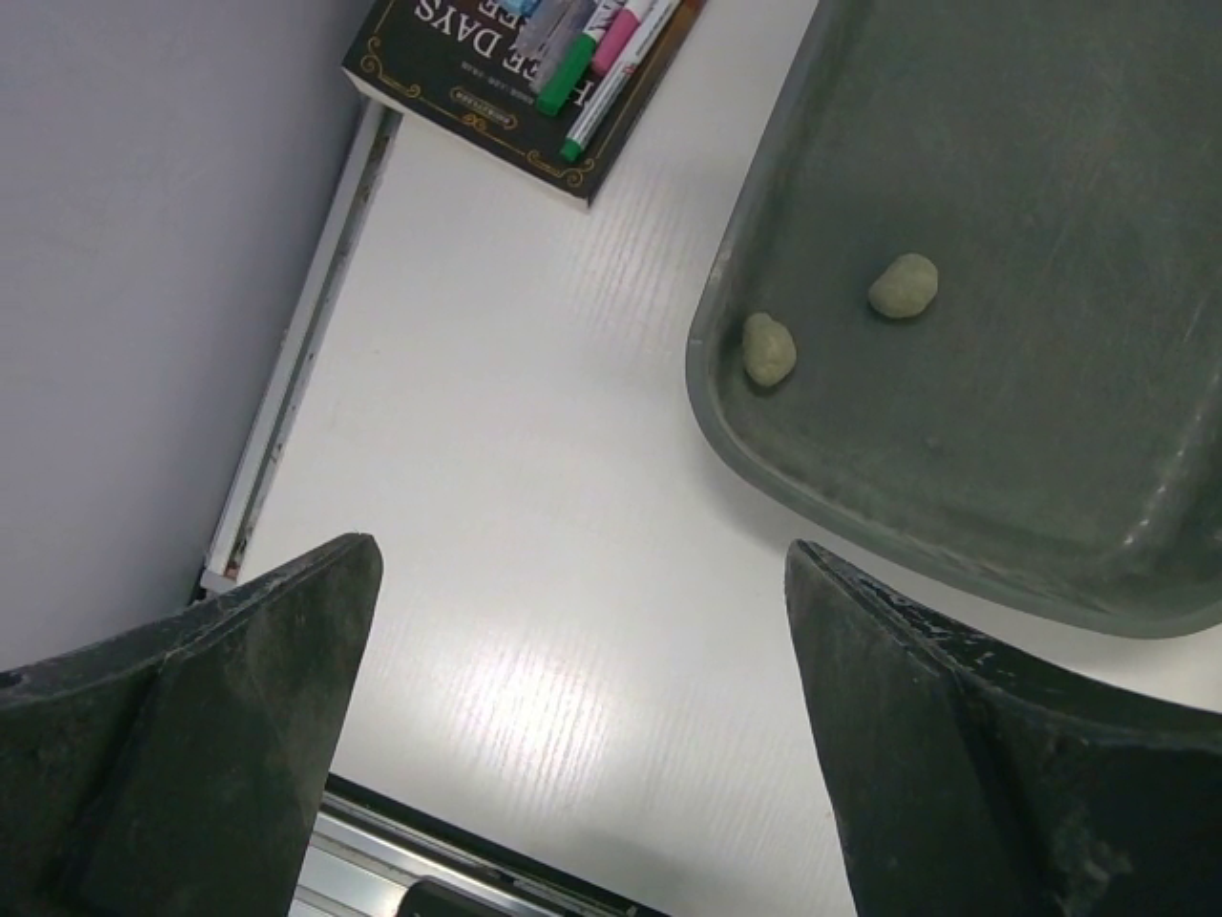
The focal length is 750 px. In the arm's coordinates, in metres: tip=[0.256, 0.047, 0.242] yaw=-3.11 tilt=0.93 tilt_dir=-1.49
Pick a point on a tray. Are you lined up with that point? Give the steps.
Tray: at (1016, 444)
Spot straight below the gripper: (655, 529)
Offset right in the picture ≈ 0.176 m
Offset up in the picture ≈ 0.041 m
Picture right, in the arm's axes = (cos(yaw), sin(yaw)) = (cos(-3.11), sin(-3.11)) = (-1.000, -0.032)
Picture up, in the arm's axes = (-sin(yaw), cos(yaw)) = (0.032, -1.000)
Move = offset right × picture right + offset up × picture up = 0.176 × (-1.000, -0.032) + 0.041 × (0.032, -1.000) = (-0.175, -0.047) m
New position = tip + move = (0.256, 0.047) + (-0.175, -0.047) = (0.081, 0.000) m
Length of the move = √((-0.175)² + (-0.047)²) = 0.181 m
Lined up (within 0.02 m)? 0.181 ≥ 0.02, so no
